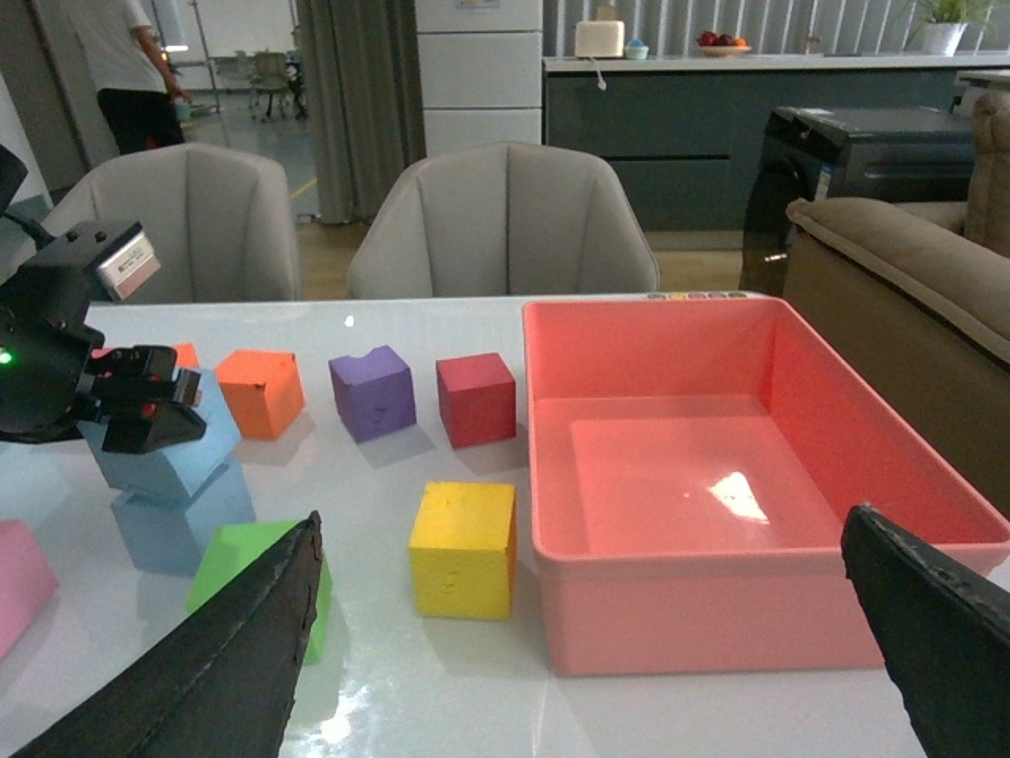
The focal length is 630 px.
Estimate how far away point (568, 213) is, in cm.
101.7
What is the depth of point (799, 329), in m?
0.541
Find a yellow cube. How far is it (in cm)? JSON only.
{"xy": [464, 528], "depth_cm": 38.7}
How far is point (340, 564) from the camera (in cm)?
45.0
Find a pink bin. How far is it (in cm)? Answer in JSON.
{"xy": [706, 441], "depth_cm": 56.5}
